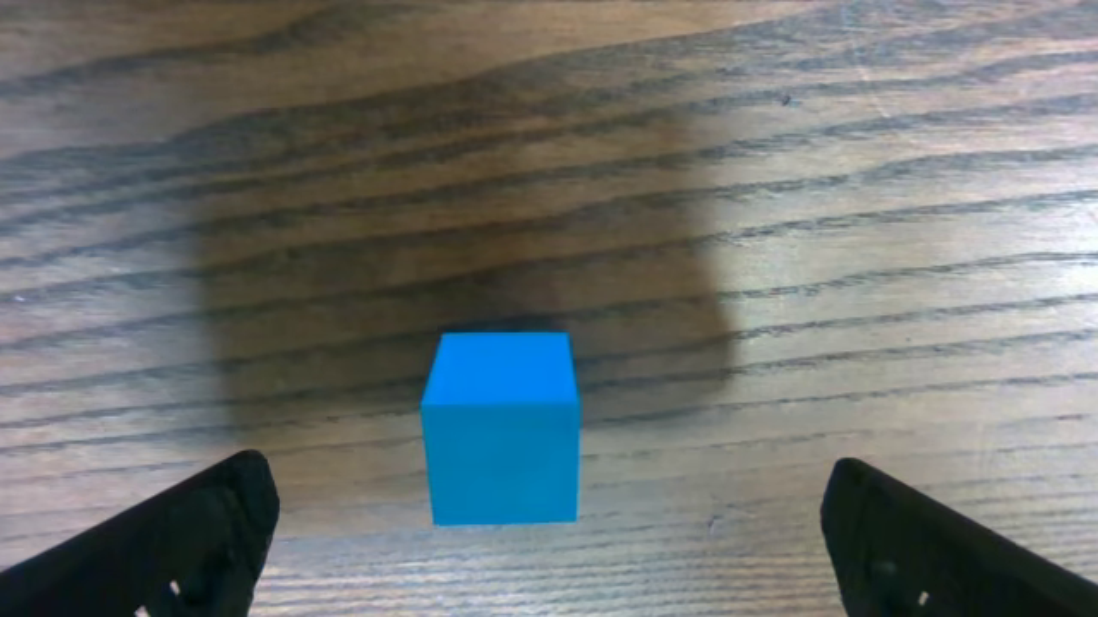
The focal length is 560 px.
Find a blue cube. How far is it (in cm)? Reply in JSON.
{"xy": [501, 396], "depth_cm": 9.1}
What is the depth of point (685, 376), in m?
0.12
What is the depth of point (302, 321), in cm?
10.9
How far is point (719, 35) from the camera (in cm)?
9.4
